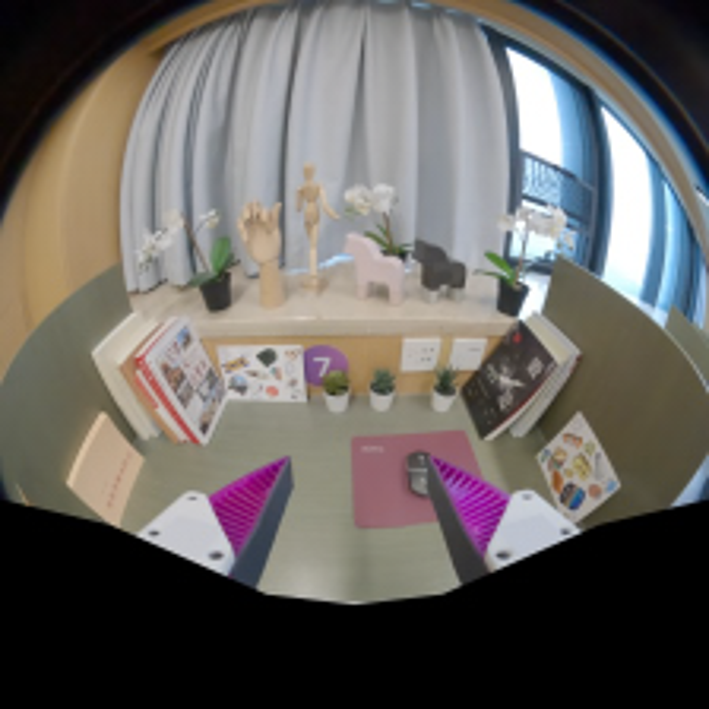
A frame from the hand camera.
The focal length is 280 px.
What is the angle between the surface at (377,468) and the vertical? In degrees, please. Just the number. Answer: 90
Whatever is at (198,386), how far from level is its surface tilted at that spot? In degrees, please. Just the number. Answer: 77
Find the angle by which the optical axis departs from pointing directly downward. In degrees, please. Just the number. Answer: 56
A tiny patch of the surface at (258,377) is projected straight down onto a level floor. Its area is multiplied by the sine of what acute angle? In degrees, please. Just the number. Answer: 9
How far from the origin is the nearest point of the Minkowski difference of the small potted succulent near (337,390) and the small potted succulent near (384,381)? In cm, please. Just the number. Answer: 4.5
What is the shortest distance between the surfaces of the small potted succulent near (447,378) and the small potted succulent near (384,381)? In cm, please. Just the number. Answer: 8.6
